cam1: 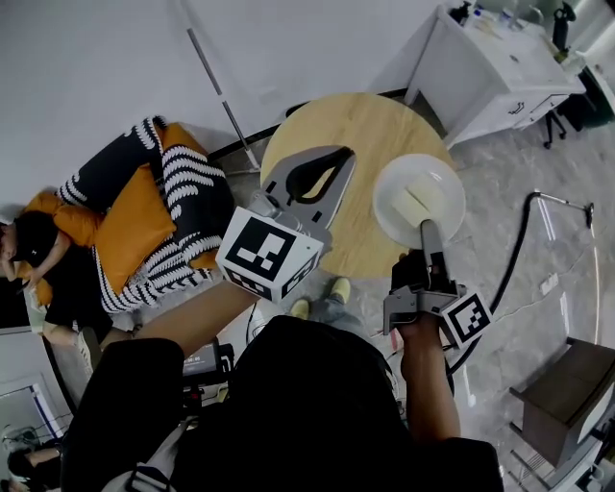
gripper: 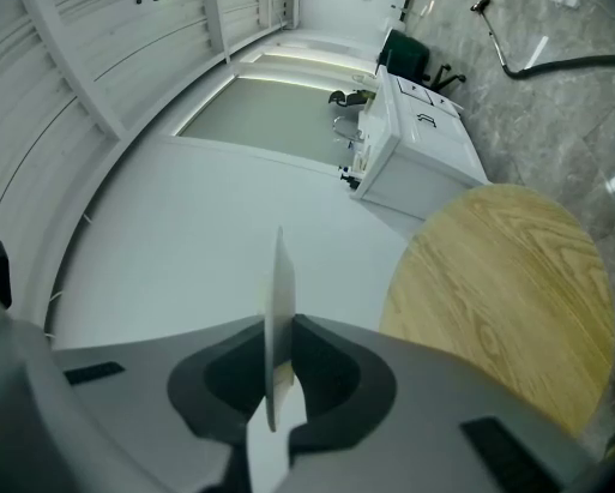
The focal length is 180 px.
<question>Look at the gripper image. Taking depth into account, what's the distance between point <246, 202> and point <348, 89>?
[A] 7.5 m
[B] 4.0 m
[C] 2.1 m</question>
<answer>C</answer>
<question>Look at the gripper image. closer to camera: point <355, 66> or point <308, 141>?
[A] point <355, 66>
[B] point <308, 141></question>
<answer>B</answer>
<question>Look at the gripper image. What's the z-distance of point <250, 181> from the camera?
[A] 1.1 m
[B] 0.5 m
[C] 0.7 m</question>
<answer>A</answer>
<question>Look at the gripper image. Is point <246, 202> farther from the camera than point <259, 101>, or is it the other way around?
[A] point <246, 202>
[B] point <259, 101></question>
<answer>B</answer>
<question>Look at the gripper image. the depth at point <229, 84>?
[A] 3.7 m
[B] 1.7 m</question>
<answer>B</answer>
